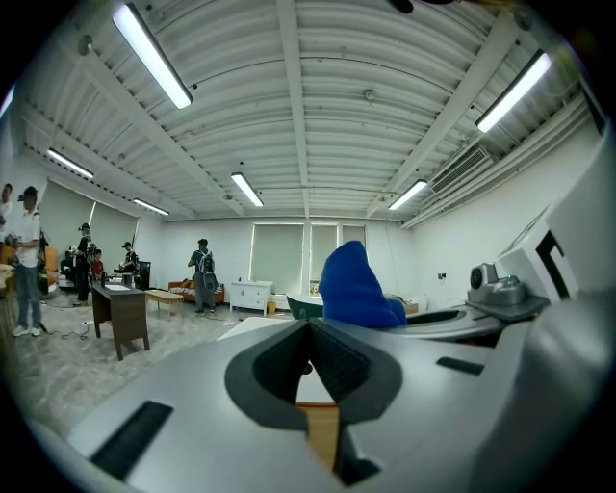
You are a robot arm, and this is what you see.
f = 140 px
the spot at column 330, row 340 compared to the spot at column 353, row 226, nearer ... The spot at column 330, row 340
the spot at column 235, row 186 camera range ... 9.4 ft
the spot at column 235, row 272 z distance from camera ... 13.0 ft
the spot at column 376, row 163 distance to camera ... 7.0 ft
the spot at column 252, row 291 depth estimate ... 11.3 ft
the spot at column 376, row 163 ↔ the spot at column 235, row 186 distance ... 9.4 ft
the spot at column 260, row 203 depth value ... 10.0 ft
